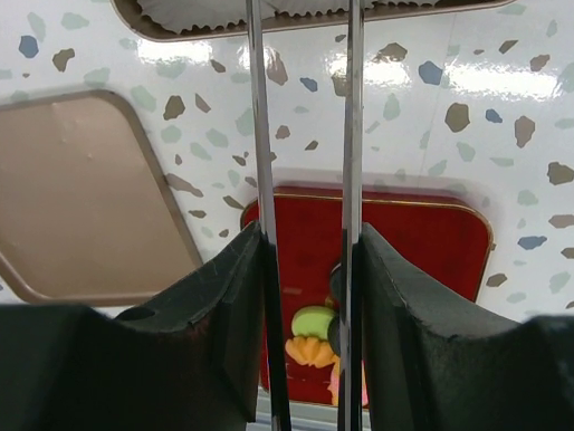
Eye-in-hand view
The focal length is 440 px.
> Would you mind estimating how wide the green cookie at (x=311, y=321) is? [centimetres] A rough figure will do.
3 cm
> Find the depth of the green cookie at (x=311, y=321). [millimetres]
361 mm
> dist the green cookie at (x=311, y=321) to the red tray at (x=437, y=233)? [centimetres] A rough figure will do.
13 cm
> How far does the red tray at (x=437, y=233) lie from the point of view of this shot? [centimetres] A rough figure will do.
31 cm
